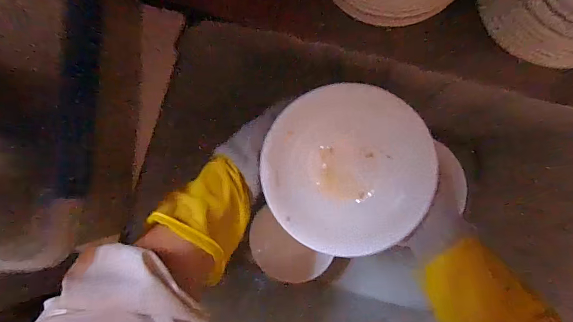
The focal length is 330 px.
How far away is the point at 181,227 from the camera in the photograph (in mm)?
276

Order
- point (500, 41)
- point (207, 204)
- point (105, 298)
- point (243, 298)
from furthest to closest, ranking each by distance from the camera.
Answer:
1. point (243, 298)
2. point (500, 41)
3. point (207, 204)
4. point (105, 298)

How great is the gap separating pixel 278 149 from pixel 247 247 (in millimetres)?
298

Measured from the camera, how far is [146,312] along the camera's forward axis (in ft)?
0.725

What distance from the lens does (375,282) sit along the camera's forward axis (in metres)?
0.607

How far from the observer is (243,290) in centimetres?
57.8

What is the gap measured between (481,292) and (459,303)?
0.027 meters

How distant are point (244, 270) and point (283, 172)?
29.9 centimetres

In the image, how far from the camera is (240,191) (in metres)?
0.343

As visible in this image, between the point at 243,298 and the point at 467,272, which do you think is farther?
the point at 243,298

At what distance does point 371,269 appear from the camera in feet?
2.021

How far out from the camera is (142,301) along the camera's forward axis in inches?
8.73

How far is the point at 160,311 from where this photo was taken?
0.228m

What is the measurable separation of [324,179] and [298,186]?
0.032 m

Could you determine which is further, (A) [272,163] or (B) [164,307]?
(A) [272,163]

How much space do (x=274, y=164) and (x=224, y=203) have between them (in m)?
0.074

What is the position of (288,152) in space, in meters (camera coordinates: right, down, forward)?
(0.002, -0.010, 0.367)

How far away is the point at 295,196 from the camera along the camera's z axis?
14.39 inches

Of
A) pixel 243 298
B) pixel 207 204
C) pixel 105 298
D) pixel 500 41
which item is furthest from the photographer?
pixel 243 298

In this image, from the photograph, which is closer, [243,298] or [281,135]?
[281,135]

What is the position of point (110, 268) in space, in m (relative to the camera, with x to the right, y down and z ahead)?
(-0.125, 0.076, 0.233)

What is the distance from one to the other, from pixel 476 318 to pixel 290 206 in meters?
0.208

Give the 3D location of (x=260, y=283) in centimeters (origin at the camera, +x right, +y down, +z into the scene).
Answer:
(-4.8, 22.3, 59.6)
